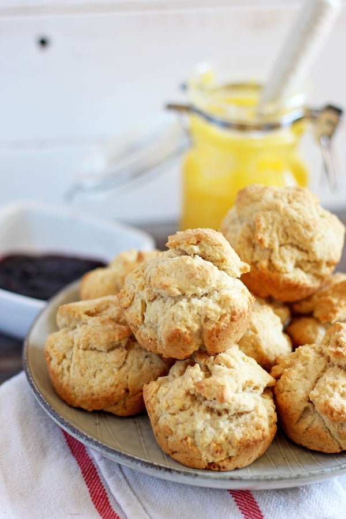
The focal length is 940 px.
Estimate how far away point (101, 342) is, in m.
0.481
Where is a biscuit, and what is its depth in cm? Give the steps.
Pixel: (188, 297)
Endpoints: (137, 338), (237, 256)
Size in the image = √((237 - 137)² + (338 - 256)²) = 129 px
Real size ≈ 6.2 cm
Distance = focal length · real size / size in the image = 940 · 6.2 / 129 = 45.2 cm
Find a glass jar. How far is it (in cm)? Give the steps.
Pixel: (236, 146)
Endpoints: (185, 228), (260, 86)
Size in the image = √((260 - 185)² + (228 - 86)²) = 161 px
Real size ≈ 11.0 cm
Distance = focal length · real size / size in the image = 940 · 11.0 / 161 = 64.2 cm
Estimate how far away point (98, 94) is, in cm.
80.5
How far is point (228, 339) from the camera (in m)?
0.449
